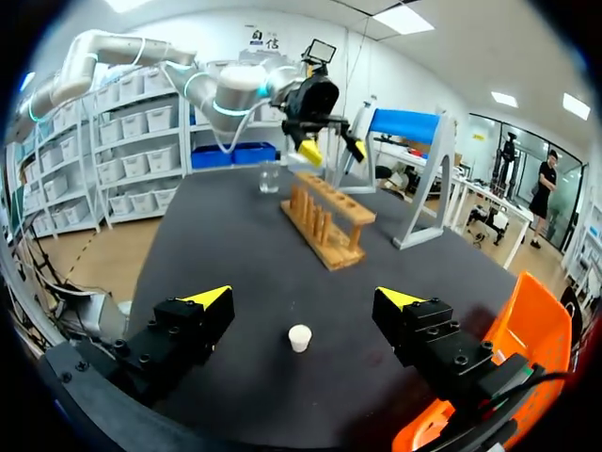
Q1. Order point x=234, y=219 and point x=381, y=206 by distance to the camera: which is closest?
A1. The closer one is point x=234, y=219.

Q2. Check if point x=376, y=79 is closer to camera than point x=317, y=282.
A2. Nope

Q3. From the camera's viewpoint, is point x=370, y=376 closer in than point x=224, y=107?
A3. Yep

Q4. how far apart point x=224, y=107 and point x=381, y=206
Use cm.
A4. Just about 47.9 centimetres.

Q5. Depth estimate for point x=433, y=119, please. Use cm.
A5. It's about 29.0 centimetres away.

